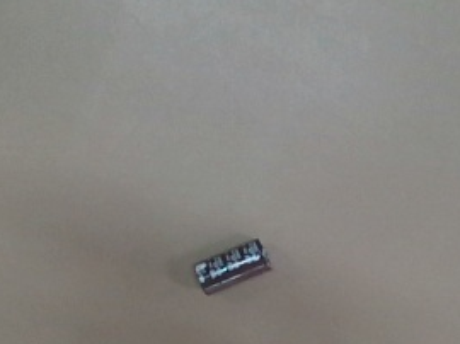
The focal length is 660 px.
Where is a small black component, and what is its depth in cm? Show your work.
Position in the image: (217, 273)
Edge pixels: (198, 280), (264, 253)
Size in pixels = sqrt((264 - 198)**2 + (280 - 253)**2) = 71 px
Actual size ~ 6.2 cm
Distance = focal length * actual size / size in pixels = 660 * 6.2 / 71 = 57.6 cm
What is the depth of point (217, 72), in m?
0.562
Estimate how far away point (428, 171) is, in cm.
57.3
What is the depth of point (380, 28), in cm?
55.4
